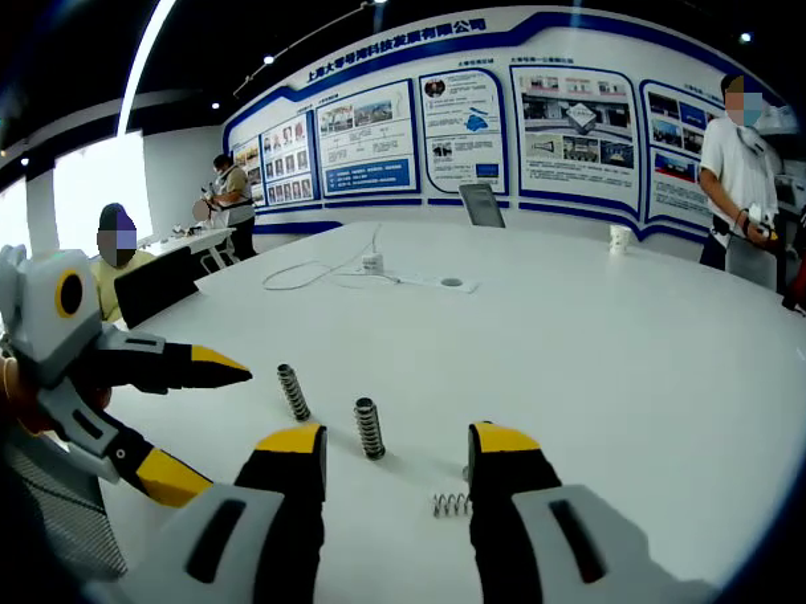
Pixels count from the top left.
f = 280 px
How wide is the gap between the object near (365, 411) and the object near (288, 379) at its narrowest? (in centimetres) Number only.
7
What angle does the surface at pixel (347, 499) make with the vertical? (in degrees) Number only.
90
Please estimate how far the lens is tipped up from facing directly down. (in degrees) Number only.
65
